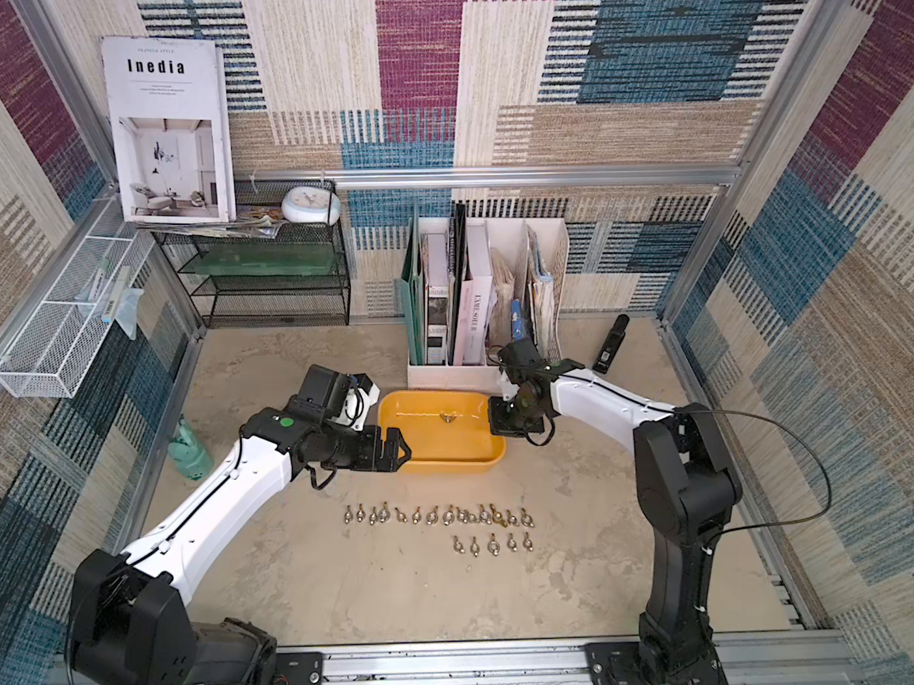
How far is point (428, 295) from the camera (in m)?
0.94
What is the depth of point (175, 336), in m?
1.19
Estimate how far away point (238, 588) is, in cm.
83.9
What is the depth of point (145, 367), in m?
1.05
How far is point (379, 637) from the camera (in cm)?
79.5
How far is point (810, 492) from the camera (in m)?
0.84
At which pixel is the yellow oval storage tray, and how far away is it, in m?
(447, 425), 1.035 m
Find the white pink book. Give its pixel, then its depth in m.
(473, 297), 0.968 m
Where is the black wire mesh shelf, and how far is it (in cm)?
(298, 274), 94.7 cm
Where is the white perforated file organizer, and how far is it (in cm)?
(489, 285), 94.4 cm
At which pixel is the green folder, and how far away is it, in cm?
(412, 281), 86.5 cm
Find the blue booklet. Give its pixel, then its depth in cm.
(516, 307), 101.4 cm
